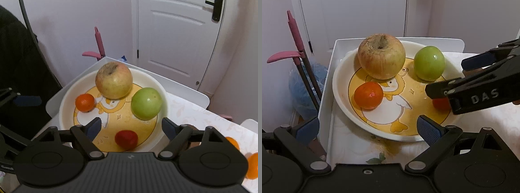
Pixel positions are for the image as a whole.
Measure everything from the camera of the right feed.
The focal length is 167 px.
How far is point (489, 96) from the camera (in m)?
0.095
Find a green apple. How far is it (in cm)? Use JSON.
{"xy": [429, 63], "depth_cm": 24.2}
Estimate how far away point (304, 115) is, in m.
0.901
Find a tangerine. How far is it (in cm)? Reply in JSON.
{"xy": [368, 94], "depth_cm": 21.1}
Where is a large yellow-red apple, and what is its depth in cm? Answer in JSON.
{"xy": [381, 59], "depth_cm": 23.0}
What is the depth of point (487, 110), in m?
0.223
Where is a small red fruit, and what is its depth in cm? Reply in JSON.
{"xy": [440, 104], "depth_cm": 21.3}
